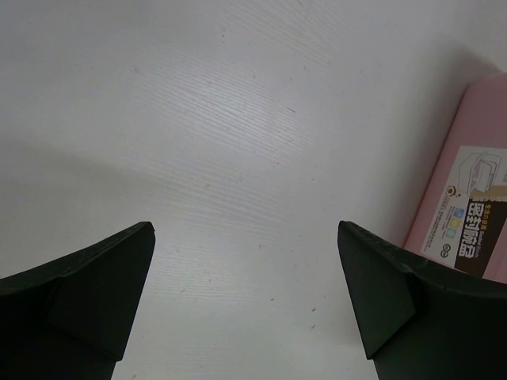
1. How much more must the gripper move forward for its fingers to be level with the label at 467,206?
approximately 14.1 cm
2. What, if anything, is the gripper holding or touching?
Nothing appears to be held.
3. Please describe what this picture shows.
The picture shows two dark gripper fingers above a pale, lightly speckled surface, with a pink object bearing a printed label partly visible at the right edge.
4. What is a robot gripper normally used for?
A robot gripper is normally used for grasping and moving objects.
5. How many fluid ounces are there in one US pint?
There are 16 US fluid ounces in one US pint.
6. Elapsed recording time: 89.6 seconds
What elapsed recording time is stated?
The stated elapsed recording time is 89.6 seconds.
